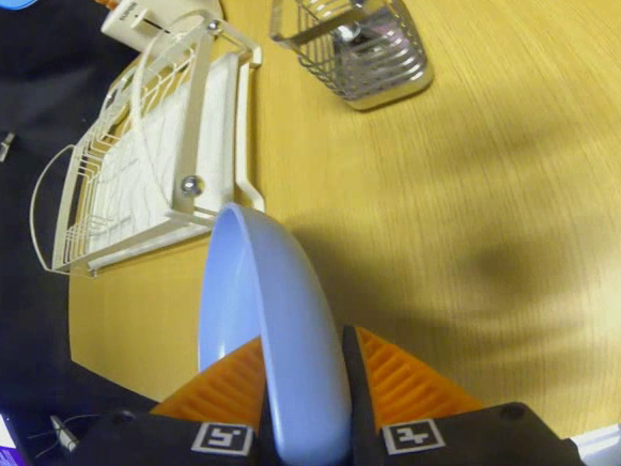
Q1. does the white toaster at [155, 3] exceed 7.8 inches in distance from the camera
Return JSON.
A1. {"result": true}

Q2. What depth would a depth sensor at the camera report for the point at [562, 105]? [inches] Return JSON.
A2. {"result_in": 5.8}

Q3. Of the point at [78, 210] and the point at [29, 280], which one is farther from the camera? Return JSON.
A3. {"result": "point at [29, 280]"}

